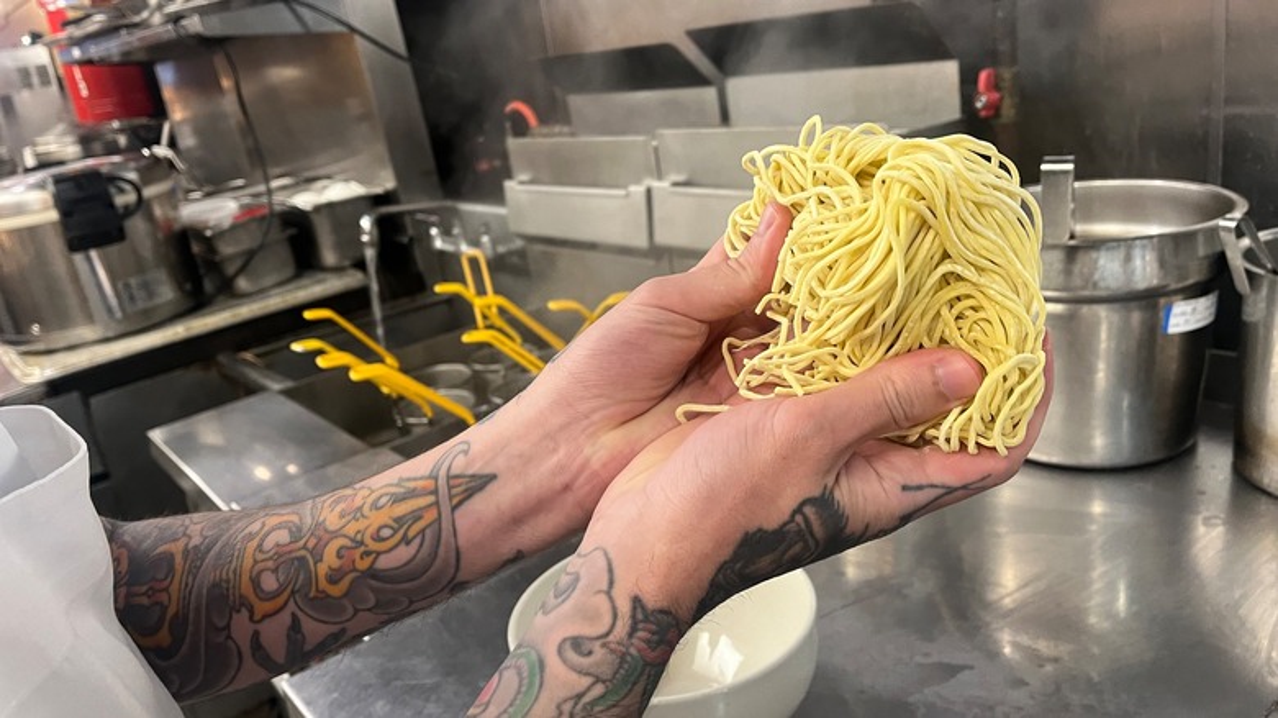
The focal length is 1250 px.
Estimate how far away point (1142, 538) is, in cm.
71.6
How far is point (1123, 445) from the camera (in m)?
0.772
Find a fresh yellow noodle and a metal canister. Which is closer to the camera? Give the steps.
Fresh yellow noodle: pixel (898, 272), depth ≈ 53.0 cm
Metal canister: pixel (1131, 320), depth ≈ 73.6 cm
Comparison: 53.0 < 73.6
Closer: fresh yellow noodle
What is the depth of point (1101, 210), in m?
0.828
